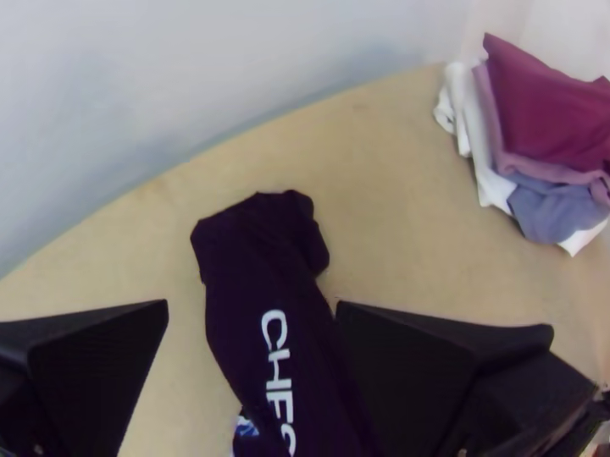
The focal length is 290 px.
Can you measure the point at (x=198, y=301) to the point at (x=75, y=117)?
1: 16.6 centimetres
2: 24.4 centimetres
2
Can you measure the point at (x=35, y=107) to the point at (x=193, y=46)?
1: 18.9 centimetres
2: 11.1 centimetres
1
Can you measure the point at (x=243, y=30) to the point at (x=130, y=82)?
1: 22.4 centimetres
2: 9.9 centimetres
3: 14.9 centimetres
4: 6.6 centimetres
3
Looking at this photo, what's the depth of the point at (x=35, y=107)?
1: 18.1 centimetres
2: 33.4 centimetres
1
Distance from camera: which is greater, the point at (x=130, y=82) or the point at (x=243, y=30)?
1: the point at (x=243, y=30)
2: the point at (x=130, y=82)
1
